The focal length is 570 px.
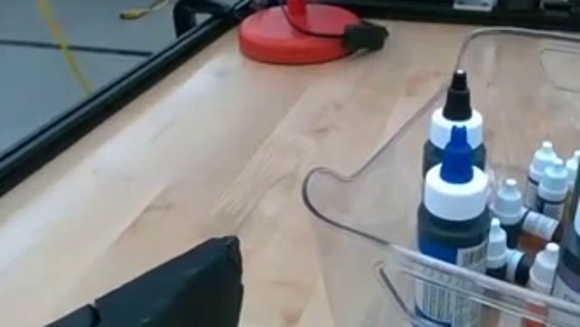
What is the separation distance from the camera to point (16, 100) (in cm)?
261.6

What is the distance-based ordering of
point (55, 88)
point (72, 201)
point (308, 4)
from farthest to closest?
point (55, 88) > point (308, 4) > point (72, 201)

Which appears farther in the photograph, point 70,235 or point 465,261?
point 70,235

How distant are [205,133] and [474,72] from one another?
235 mm

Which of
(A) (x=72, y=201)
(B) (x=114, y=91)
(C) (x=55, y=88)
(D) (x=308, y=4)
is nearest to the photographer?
(A) (x=72, y=201)

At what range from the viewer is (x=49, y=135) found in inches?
19.49

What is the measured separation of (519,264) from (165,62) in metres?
0.449

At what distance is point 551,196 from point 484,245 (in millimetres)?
117

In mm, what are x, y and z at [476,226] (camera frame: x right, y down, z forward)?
(80, 27, 237)

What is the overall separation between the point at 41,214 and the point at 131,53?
2.701m

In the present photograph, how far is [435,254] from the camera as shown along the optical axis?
24.6 cm

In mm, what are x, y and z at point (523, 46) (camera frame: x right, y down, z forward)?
(162, -81, 372)

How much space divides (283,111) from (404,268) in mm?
343

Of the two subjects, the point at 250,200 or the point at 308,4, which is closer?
the point at 250,200

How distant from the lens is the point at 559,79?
1.210ft

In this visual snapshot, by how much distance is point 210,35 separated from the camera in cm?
70.2

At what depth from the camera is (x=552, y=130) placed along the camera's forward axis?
1.263 ft

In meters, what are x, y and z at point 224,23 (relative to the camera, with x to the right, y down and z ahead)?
(-0.079, -0.175, 0.723)

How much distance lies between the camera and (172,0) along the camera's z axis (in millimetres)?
3686

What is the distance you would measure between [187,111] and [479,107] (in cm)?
27.4

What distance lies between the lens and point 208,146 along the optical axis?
1.590 feet

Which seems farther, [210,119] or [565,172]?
[210,119]

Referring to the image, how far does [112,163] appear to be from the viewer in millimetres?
475
